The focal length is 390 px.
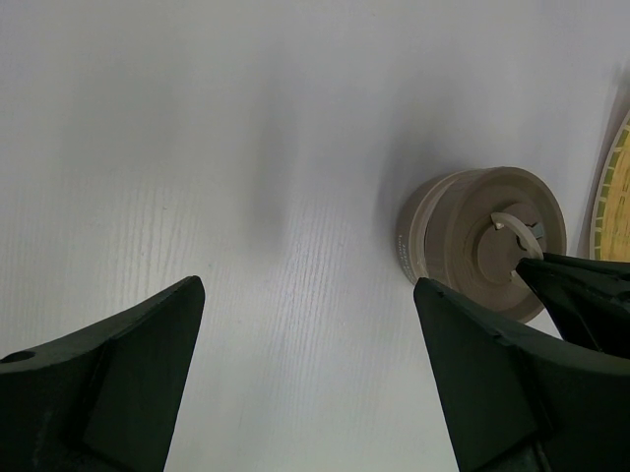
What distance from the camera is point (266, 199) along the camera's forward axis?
1.035 feet

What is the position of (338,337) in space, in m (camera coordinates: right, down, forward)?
(0.019, 0.087, 0.340)

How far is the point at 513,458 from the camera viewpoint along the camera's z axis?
81 millimetres

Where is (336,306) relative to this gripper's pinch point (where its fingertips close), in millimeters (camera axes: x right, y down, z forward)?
(19, 39, 187)

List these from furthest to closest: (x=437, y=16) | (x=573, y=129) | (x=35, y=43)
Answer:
(x=573, y=129) > (x=437, y=16) > (x=35, y=43)

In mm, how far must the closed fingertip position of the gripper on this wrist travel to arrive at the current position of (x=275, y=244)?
175

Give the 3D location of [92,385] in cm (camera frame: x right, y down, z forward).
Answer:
(-4.5, 2.9, 7.6)

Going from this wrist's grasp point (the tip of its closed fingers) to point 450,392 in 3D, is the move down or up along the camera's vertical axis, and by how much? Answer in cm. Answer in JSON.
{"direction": "down", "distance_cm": 2.7}

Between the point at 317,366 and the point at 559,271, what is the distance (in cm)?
20.6

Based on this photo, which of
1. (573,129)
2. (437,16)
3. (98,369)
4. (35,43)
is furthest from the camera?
(573,129)

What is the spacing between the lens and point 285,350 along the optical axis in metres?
0.332

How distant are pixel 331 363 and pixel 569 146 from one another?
0.307m

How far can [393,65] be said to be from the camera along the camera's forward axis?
32.5 cm

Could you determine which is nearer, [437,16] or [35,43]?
[35,43]

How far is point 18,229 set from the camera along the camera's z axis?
0.926 feet

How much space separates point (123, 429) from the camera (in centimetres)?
8.8

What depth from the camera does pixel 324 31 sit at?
12.23 inches

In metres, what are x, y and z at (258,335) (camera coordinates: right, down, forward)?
(-0.049, 0.082, 0.326)

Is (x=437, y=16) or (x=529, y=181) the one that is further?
(x=437, y=16)

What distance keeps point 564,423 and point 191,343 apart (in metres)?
0.113

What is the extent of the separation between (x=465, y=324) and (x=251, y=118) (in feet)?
0.831

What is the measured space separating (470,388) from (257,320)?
24.3cm

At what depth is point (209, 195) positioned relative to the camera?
30.6 centimetres

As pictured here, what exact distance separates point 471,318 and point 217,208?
244 millimetres

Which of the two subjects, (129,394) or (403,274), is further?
(403,274)

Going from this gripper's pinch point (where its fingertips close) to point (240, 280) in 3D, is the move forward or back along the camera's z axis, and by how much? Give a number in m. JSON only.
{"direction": "forward", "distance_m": 0.169}

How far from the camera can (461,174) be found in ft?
0.968
